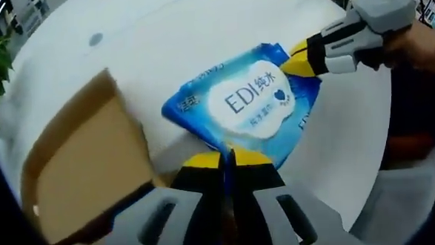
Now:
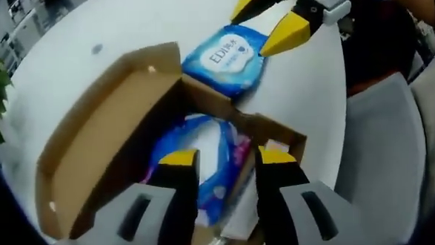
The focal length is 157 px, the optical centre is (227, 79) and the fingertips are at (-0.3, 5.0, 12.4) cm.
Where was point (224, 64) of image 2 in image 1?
[246, 120]
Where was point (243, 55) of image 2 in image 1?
[280, 107]
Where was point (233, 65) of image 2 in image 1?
[262, 125]
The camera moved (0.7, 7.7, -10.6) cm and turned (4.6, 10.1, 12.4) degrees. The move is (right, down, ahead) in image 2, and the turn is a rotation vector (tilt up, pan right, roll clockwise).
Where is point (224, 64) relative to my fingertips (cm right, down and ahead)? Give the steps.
Same point in image 1: (246, 120)
Lens distortion: small
With the camera's turn undone = (246, 120) rotated by (-4.6, -10.1, -12.4) degrees = (228, 131)
Shift in y = 131 - 64 = 67 px
Pixels from centre = 131 - 79 = 52 px
Depth = (focal length * move down - pixels from centre * move ahead) / shift = (157 * 7.7 - 52 * (-10.6)) / 67 = (1208.9 - (-551.2)) / 67 = 1760.1 / 67 = 26.3 cm
Right of the camera = (x - centre x) * depth / focal length = (224 - 227) * 26.3 / 157 = -0.5 cm
Down from the camera = (y - centre y) * depth / focal length = (64 - 79) * 26.3 / 157 = -2.5 cm
From the fingertips = (right, down, depth) - fingertips = (-0.5, -2.5, 26.3) - (-0.3, 5.0, 12.4) = (-0.2, -7.5, 13.9) cm
If I closed now, would that point be between the fingertips? no
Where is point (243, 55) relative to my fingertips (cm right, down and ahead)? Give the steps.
Same point in image 1: (280, 107)
Lens distortion: small
With the camera's turn undone = (280, 107) rotated by (-4.6, -10.1, -12.4) degrees = (257, 110)
Shift in y = 110 - 55 = 55 px
Pixels from centre = 110 - 79 = 31 px
Depth = (focal length * move down - pixels from centre * move ahead) / shift = (157 * 7.7 - 31 * (-10.6)) / 55 = (1208.9 - (-328.6)) / 55 = 1537.5 / 55 = 28.0 cm
Right of the camera = (x - centre x) * depth / focal length = (243 - 227) * 28.0 / 157 = 2.9 cm
Down from the camera = (y - centre y) * depth / focal length = (55 - 79) * 28.0 / 157 = -4.3 cm
From the fingertips = (right, down, depth) - fingertips = (2.9, -4.3, 28.0) - (-0.3, 5.0, 12.4) = (3.2, -9.3, 15.6) cm
If I closed now, would that point be between the fingertips? no
